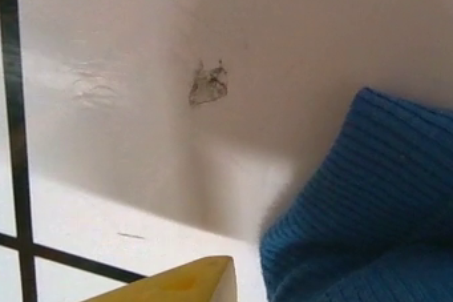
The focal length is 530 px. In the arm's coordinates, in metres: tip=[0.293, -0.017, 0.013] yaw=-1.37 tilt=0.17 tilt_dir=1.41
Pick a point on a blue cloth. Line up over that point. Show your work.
Blue cloth: at (439, 229)
Going straight down, the gripper lands at: (309, 283)
Gap right in the picture ≈ 0.021 m
Gap up in the picture ≈ 0.017 m
Picture right, in the arm's axes = (cos(yaw), sin(yaw)) = (cos(-1.37), sin(-1.37)) = (0.199, -0.980)
Picture up, in the arm's axes = (-sin(yaw), cos(yaw)) = (0.980, 0.199)
Move = gap right × picture right + gap up × picture up = 0.021 × (0.199, -0.980) + 0.017 × (0.980, 0.199) = (0.021, -0.017) m
Goal = tip + move = (0.293, -0.017) + (0.021, -0.017) = (0.314, -0.034) m
Distance to move = √(0.021² + (-0.017)²) = 0.027 m
Lined up before the move (within 0.02 m)? 0.027 ≥ 0.02, so no
